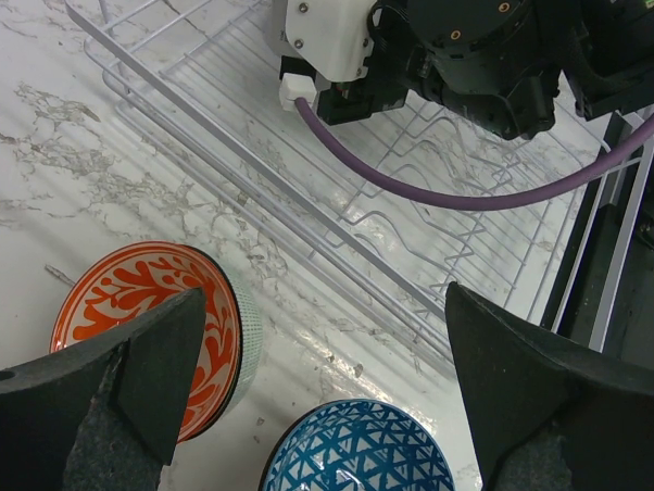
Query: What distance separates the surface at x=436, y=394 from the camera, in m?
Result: Approx. 0.357 m
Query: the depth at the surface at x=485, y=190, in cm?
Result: Approx. 45.3 cm
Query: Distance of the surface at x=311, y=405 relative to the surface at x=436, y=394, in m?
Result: Approx. 0.110 m
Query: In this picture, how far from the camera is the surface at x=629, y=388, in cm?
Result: Approx. 6.2 cm
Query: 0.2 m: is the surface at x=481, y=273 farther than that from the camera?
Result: Yes
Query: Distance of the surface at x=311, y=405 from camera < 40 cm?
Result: Yes
